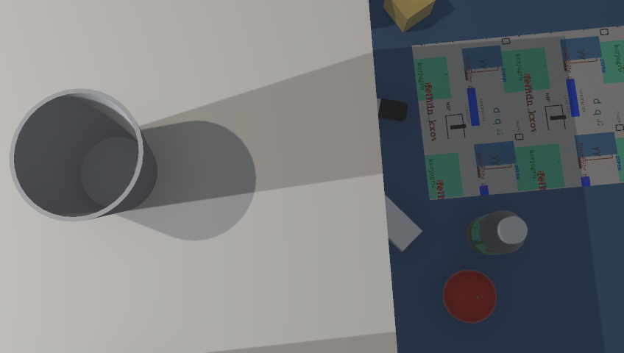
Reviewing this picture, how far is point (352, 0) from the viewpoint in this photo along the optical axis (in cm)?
49.5

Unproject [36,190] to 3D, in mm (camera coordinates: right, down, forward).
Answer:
(-182, 9, 413)

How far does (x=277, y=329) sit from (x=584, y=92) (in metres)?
0.57

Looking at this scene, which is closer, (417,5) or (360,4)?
(360,4)

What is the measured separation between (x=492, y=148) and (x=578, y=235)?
15.4 cm

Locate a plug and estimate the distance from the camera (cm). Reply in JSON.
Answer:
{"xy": [391, 109], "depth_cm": 81.0}

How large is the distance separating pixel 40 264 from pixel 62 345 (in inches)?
2.47

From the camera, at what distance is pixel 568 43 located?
834 millimetres

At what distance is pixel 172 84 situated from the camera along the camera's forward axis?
0.49 metres

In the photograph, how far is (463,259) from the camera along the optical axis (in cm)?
79.7

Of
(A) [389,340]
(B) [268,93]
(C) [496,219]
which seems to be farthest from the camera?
(C) [496,219]

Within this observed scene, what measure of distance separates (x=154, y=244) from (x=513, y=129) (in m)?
0.53

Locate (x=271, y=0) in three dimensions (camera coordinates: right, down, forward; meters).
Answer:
(-0.033, -0.140, 0.497)

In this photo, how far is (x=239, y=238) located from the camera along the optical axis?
470 millimetres

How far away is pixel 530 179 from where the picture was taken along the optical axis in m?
0.81

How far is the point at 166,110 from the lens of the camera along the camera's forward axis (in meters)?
0.49

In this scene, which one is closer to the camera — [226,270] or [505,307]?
[226,270]

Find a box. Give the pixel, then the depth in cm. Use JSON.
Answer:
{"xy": [399, 226], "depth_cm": 78.2}

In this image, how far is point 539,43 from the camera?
0.83 m
